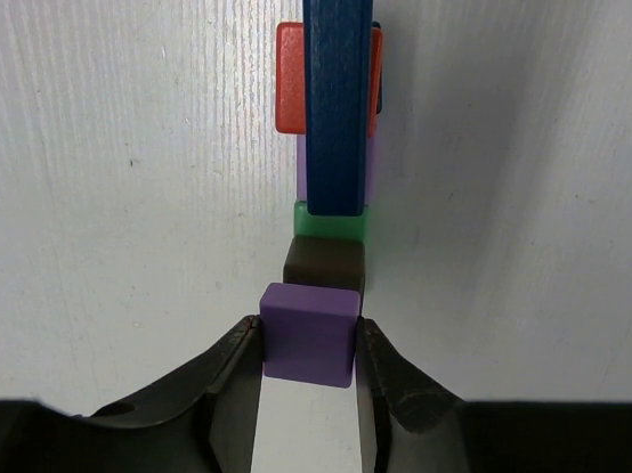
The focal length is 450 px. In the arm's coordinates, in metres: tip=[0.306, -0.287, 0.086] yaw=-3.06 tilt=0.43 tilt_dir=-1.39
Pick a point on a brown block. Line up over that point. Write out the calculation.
Brown block: at (317, 261)
Spot straight below the gripper: (309, 328)
Error right in the picture ≈ 0.001 m
Error up in the picture ≈ 0.016 m
Picture right, in the arm's axes = (cos(yaw), sin(yaw)) = (cos(-3.06), sin(-3.06)) = (-0.997, -0.082)
Picture up, in the arm's axes = (-sin(yaw), cos(yaw)) = (0.082, -0.997)
Move = error right · picture right + error up · picture up = 0.001 · (-0.997, -0.082) + 0.016 · (0.082, -0.997) = (0.000, -0.016) m
Goal = tip + move = (0.306, -0.287) + (0.000, -0.016) = (0.306, -0.303) m
Length of the move = √(0.000² + (-0.016)²) = 0.016 m
Lined up to begin with (within 0.02 m)? 0.016 < 0.02, so yes
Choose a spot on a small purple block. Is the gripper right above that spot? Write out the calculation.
Small purple block: at (307, 321)
Spot straight below the gripper: (309, 328)
Error right in the picture ≈ 0.000 m
Error up in the picture ≈ 0.009 m
Picture right, in the arm's axes = (cos(yaw), sin(yaw)) = (cos(-3.06), sin(-3.06)) = (-0.997, -0.082)
Picture up, in the arm's axes = (-sin(yaw), cos(yaw)) = (0.082, -0.997)
Move = error right · picture right + error up · picture up = 0.000 · (-0.997, -0.082) + 0.009 · (0.082, -0.997) = (0.001, -0.009) m
Goal = tip + move = (0.306, -0.287) + (0.001, -0.009) = (0.307, -0.296) m
Length of the move = √(0.001² + (-0.009)²) = 0.009 m
Lined up (within 0.02 m)? 0.009 < 0.02, so yes
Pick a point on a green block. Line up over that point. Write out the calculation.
Green block: at (350, 228)
Spot straight below the gripper: (309, 328)
Error right in the picture ≈ 0.013 m
Error up in the picture ≈ 0.020 m
Picture right, in the arm's axes = (cos(yaw), sin(yaw)) = (cos(-3.06), sin(-3.06)) = (-0.997, -0.082)
Picture up, in the arm's axes = (-sin(yaw), cos(yaw)) = (0.082, -0.997)
Move = error right · picture right + error up · picture up = 0.013 · (-0.997, -0.082) + 0.020 · (0.082, -0.997) = (-0.011, -0.021) m
Goal = tip + move = (0.306, -0.287) + (-0.011, -0.021) = (0.295, -0.308) m
Length of the move = √((-0.011)² + (-0.021)²) = 0.024 m
Lined up to begin with (within 0.02 m)? 0.024 ≥ 0.02, so no
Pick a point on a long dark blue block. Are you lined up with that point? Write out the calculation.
Long dark blue block: at (338, 25)
Spot straight below the gripper: (309, 328)
Error right in the picture ≈ 0.009 m
Error up in the picture ≈ 0.088 m
Picture right, in the arm's axes = (cos(yaw), sin(yaw)) = (cos(-3.06), sin(-3.06)) = (-0.997, -0.082)
Picture up, in the arm's axes = (-sin(yaw), cos(yaw)) = (0.082, -0.997)
Move = error right · picture right + error up · picture up = 0.009 · (-0.997, -0.082) + 0.088 · (0.082, -0.997) = (-0.002, -0.088) m
Goal = tip + move = (0.306, -0.287) + (-0.002, -0.088) = (0.304, -0.375) m
Length of the move = √((-0.002)² + (-0.088)²) = 0.088 m
Lined up (within 0.02 m)? 0.088 ≥ 0.02, so no
